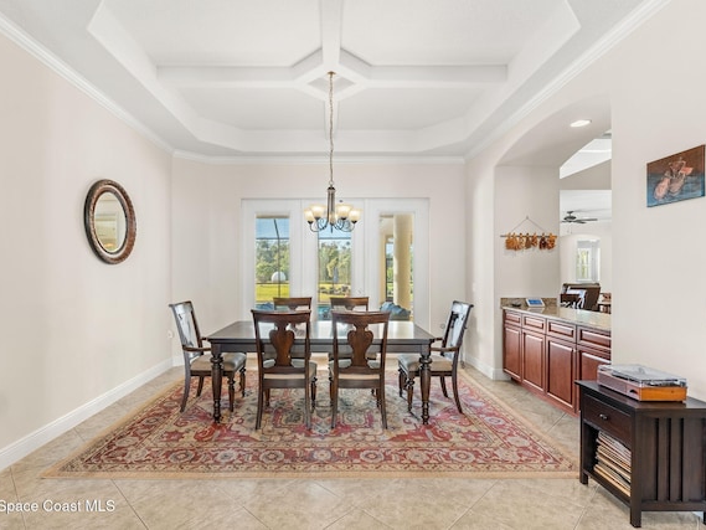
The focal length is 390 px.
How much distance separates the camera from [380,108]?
15.1ft

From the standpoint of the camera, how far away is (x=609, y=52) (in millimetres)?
2782

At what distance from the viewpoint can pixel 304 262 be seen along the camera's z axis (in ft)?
18.6

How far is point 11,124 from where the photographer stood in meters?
2.57

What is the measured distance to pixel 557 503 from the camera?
221cm

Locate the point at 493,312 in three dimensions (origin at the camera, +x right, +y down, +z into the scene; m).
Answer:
(1.68, 0.57, 4.71)

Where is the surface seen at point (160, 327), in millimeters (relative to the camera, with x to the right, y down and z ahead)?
(-2398, 772, 4766)

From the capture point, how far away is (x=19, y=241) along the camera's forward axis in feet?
8.61

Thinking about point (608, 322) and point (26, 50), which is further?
point (608, 322)

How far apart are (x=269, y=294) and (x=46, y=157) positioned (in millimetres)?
3279

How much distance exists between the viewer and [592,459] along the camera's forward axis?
2365 millimetres

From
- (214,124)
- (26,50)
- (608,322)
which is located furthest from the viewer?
(214,124)

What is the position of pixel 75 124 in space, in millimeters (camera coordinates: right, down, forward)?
(-2347, -1184, 3212)

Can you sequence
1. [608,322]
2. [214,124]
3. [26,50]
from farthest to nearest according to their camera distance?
[214,124]
[608,322]
[26,50]

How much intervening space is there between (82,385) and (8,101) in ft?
7.41

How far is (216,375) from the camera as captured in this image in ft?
10.5

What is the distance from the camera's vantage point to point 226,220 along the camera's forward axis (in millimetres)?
5519

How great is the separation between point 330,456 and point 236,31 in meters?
3.30

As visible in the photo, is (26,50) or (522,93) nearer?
(26,50)

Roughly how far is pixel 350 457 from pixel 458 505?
78cm

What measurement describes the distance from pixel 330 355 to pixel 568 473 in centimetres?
203

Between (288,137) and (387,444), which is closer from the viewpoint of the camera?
(387,444)

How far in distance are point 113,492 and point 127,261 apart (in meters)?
2.45
